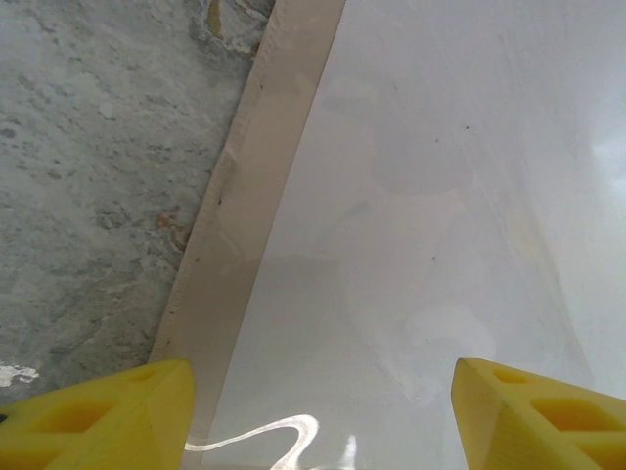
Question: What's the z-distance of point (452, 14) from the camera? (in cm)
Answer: Approximately 12.4cm.

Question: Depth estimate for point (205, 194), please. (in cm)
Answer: 10.3cm.

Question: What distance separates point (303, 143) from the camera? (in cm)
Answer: Around 11.1cm.

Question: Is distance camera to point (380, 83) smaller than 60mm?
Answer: Nope.

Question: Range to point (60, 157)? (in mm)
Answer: Point (60, 157) sits about 89mm away.

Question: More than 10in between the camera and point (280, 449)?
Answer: Nope.

